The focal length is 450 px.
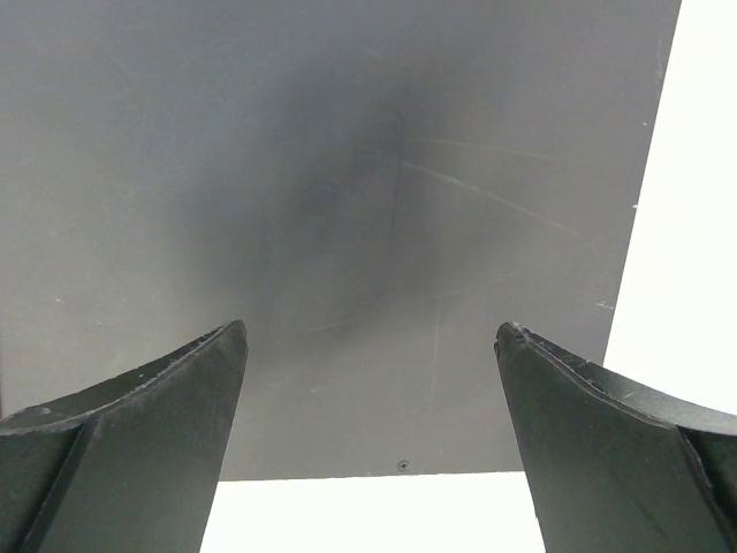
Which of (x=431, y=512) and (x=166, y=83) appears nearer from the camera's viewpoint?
(x=166, y=83)

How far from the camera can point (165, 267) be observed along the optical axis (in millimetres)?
176

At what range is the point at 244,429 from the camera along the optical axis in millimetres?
196

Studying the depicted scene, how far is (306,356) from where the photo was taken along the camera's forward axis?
196 mm

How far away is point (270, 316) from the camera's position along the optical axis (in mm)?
189

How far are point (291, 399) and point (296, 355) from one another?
20 millimetres

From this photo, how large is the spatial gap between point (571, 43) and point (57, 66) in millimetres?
200

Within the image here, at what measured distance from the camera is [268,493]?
21.1 centimetres

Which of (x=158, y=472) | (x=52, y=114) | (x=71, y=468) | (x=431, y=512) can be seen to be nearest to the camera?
(x=71, y=468)

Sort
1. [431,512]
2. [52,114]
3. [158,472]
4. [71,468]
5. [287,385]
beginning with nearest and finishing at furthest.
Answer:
1. [71,468]
2. [158,472]
3. [52,114]
4. [287,385]
5. [431,512]

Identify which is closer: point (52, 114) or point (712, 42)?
point (52, 114)

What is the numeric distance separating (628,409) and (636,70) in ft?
0.598

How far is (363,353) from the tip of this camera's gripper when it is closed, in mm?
54

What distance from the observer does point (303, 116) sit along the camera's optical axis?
17.6 centimetres

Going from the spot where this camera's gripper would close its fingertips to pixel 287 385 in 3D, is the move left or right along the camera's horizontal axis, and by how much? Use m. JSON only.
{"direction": "left", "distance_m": 0.037}

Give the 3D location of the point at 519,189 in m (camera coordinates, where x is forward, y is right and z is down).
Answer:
(0.200, 0.065, -0.040)

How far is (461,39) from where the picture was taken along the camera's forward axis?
0.595 ft

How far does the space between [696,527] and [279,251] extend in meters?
0.155

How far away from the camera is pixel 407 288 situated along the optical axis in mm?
199

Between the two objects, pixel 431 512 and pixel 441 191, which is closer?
pixel 441 191

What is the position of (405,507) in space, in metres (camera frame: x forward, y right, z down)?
(0.241, 0.017, 0.122)

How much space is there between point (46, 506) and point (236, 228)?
5.06 inches

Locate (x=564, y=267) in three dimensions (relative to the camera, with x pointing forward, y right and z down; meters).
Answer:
(0.212, 0.090, -0.006)

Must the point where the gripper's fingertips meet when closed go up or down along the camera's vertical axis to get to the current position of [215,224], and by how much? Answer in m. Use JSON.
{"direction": "up", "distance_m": 0.039}

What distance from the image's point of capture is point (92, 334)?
0.175 m

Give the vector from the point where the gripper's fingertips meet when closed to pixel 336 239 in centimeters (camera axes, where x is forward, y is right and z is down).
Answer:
(3.9, -1.4, -3.4)

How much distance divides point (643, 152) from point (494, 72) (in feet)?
0.272
